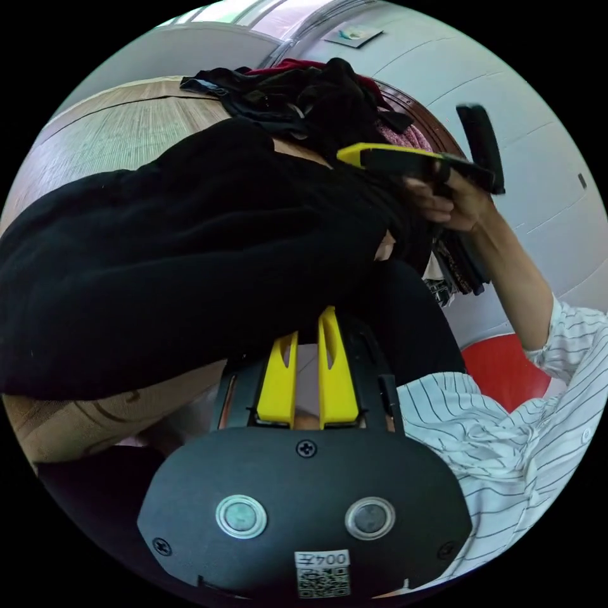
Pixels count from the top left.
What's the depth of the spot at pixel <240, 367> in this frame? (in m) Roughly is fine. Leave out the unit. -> 0.08
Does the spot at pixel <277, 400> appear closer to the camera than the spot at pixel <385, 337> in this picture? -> yes
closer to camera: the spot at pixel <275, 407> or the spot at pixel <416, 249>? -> spot at pixel <275, 407>
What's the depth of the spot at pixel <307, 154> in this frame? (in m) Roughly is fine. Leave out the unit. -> 0.39
